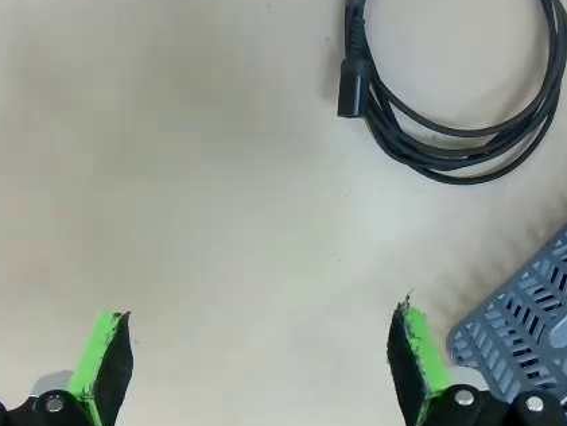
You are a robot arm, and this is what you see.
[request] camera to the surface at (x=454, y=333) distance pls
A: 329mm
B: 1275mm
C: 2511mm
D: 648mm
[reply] A
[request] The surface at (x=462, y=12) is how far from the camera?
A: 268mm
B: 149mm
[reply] A
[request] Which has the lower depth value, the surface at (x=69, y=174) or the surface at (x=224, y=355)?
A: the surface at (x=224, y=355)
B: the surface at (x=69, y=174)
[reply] B
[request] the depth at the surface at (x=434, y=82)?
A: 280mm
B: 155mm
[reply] A
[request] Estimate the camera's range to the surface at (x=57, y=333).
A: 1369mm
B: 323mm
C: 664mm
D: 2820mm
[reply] B
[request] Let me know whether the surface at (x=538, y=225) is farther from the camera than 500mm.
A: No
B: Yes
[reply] A
